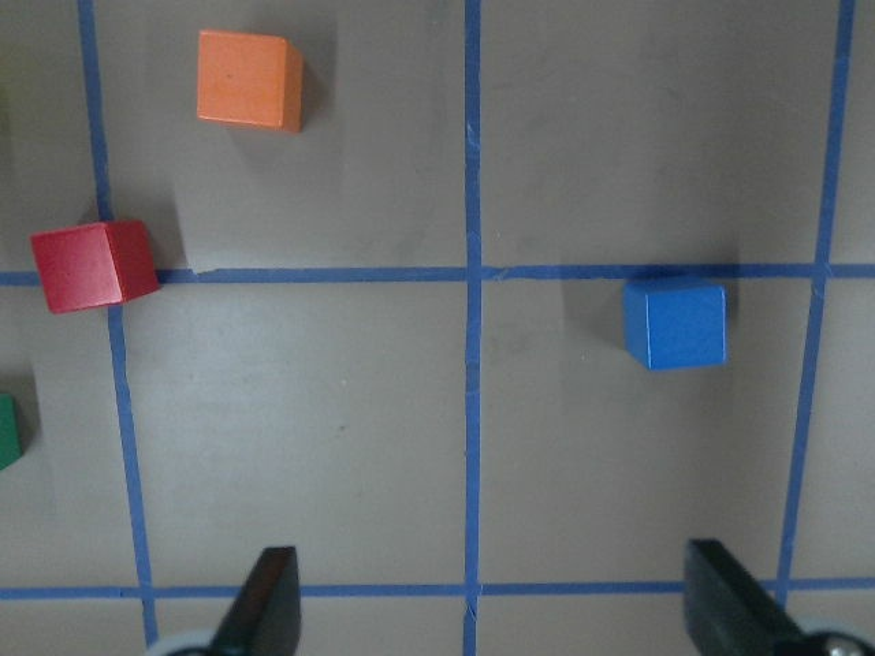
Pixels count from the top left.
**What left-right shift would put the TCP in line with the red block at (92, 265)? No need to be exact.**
left: 220 mm

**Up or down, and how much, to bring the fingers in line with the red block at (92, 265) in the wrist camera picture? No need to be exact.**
up: 70 mm

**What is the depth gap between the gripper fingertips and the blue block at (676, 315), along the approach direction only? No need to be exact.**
234 mm

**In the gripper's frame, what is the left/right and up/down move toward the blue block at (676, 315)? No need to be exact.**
right: 131 mm and up: 40 mm

